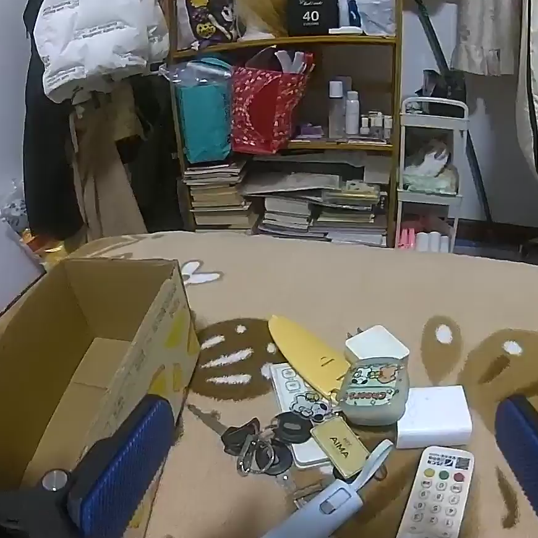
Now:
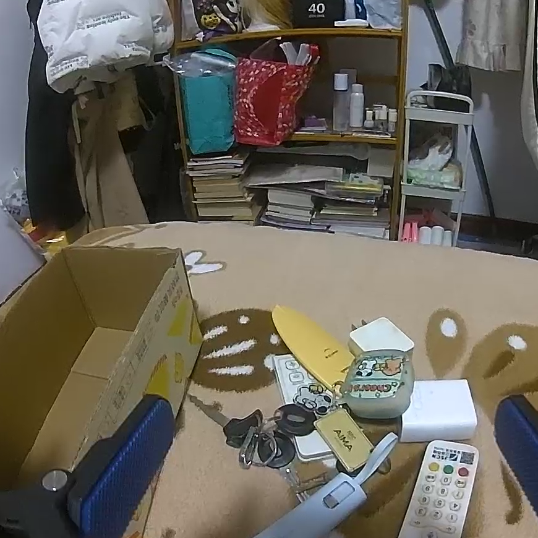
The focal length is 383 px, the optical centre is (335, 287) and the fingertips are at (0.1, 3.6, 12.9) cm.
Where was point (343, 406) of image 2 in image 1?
[339, 414]
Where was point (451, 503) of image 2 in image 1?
[447, 508]
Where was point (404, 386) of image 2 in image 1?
[399, 394]
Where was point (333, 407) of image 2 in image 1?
[329, 415]
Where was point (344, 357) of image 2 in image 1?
[340, 365]
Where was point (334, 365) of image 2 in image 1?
[330, 373]
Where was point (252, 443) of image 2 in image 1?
[250, 450]
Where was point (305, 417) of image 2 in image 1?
[301, 425]
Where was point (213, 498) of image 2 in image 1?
[212, 505]
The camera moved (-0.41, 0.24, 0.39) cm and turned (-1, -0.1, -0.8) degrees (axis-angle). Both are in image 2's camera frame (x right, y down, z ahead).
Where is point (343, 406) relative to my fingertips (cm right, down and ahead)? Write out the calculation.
Same point in image 1: (339, 414)
Lens distortion: small
With the camera's turn undone = (339, 414) rotated by (1, 0.1, 0.8) degrees = (338, 407)
Disparity in x = 338 - 343 = -5 px, too small to triangulate
Depth by eye: about 31.1 cm
Right of the camera: about 0.7 cm
Down from the camera: about 10.0 cm
Offset = (right, down, depth) - fingertips = (0.7, 10.0, 31.1) - (0.1, 3.6, 12.9) = (0.6, 6.4, 18.2) cm
If I closed now, would that point be between the fingertips? no
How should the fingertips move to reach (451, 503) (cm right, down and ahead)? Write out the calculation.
Same point in image 1: (447, 508)
Lens distortion: too large to triangulate
Depth by eye: about 23.4 cm
Right of the camera: about 8.4 cm
Down from the camera: about 15.5 cm
Offset = (right, down, depth) - fingertips = (8.4, 15.5, 23.4) - (0.1, 3.6, 12.9) = (8.3, 11.9, 10.5) cm
If I closed now, would that point be between the fingertips? no
